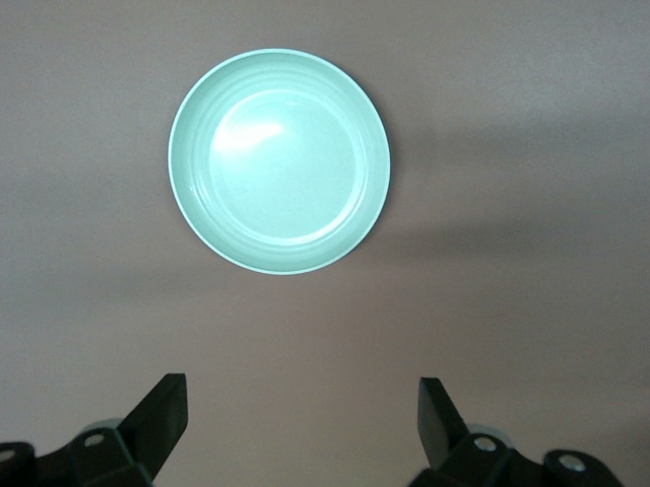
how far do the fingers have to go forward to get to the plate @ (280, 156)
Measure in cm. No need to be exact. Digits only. 22
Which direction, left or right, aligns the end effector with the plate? left
